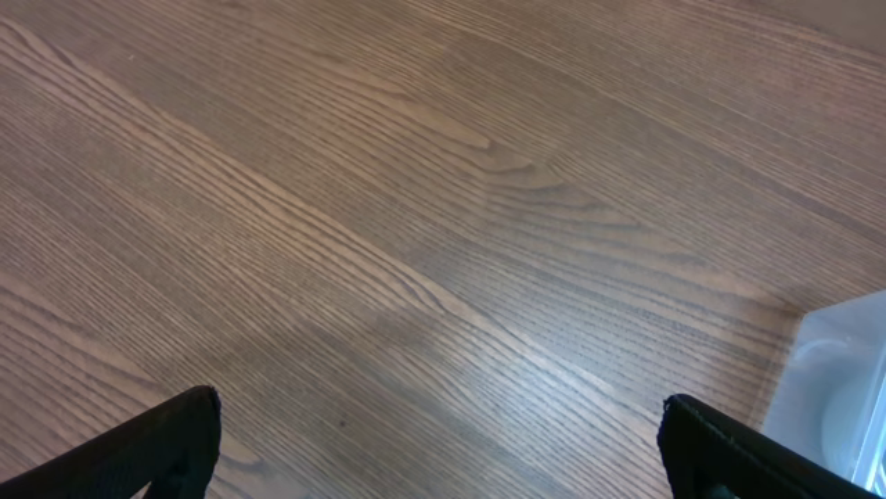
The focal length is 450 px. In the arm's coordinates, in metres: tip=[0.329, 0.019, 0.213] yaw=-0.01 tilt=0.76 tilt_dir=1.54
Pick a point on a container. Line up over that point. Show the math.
Container: at (825, 416)
Going straight down, the gripper lands at: (434, 397)
Error right in the picture ≈ 0.261 m
Error up in the picture ≈ -0.010 m
Picture right, in the arm's axes = (cos(yaw), sin(yaw)) = (cos(-0.01), sin(-0.01)) = (1.000, -0.010)
Picture up, in the arm's axes = (-sin(yaw), cos(yaw)) = (0.010, 1.000)
Move = error right × picture right + error up × picture up = 0.261 × (1.000, -0.010) + (-0.010) × (0.010, 1.000) = (0.261, -0.013) m
Goal = tip + move = (0.329, 0.019) + (0.261, -0.013) = (0.590, 0.006) m
Length of the move = √(0.261² + (-0.013)²) = 0.261 m
Lined up already (within 0.02 m)? 0.261 ≥ 0.02, so no
